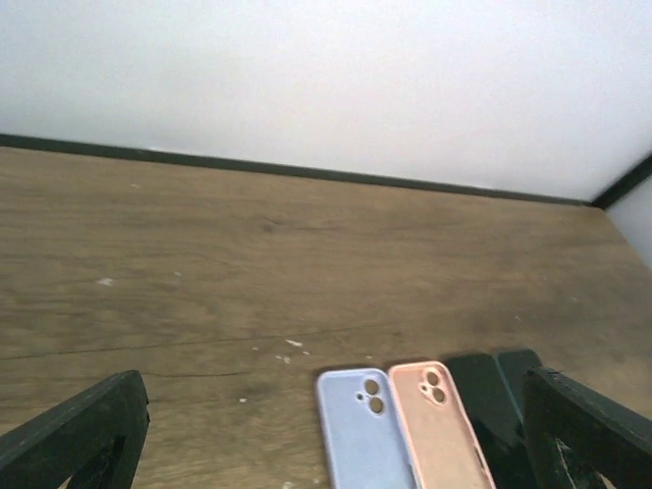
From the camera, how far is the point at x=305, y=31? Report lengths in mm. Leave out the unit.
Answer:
426
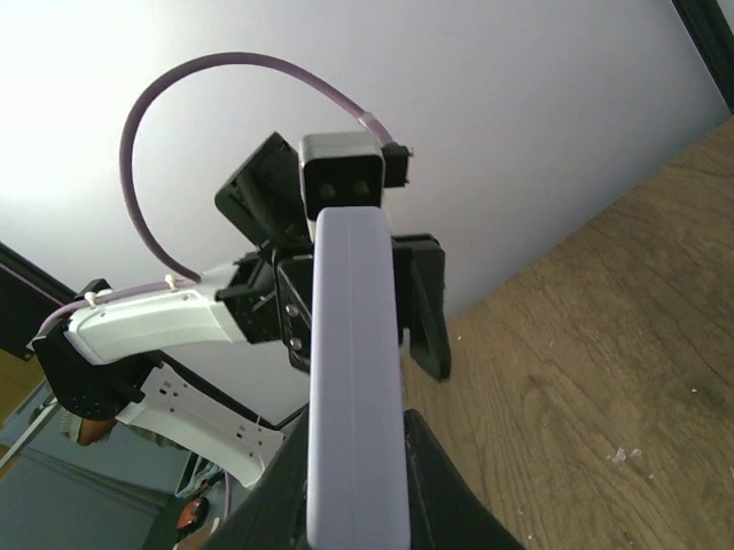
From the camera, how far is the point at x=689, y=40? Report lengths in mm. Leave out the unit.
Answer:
617
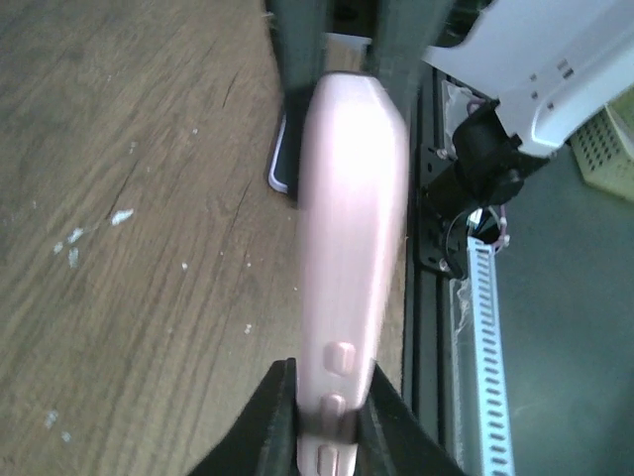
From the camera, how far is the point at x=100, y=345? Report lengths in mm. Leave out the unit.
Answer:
287
